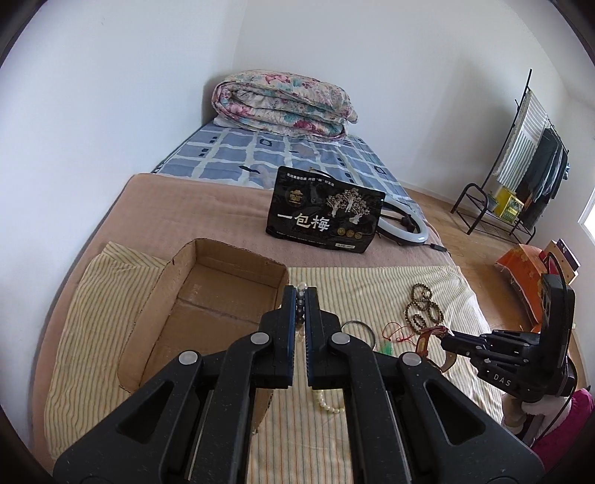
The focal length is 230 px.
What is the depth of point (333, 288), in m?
0.428
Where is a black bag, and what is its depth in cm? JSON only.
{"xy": [315, 209], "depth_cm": 47.6}
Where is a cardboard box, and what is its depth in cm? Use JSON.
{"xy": [209, 298], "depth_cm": 33.4}
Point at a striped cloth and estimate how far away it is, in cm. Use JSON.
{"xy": [114, 288], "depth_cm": 28.6}
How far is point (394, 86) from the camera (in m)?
1.327
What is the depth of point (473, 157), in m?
1.673
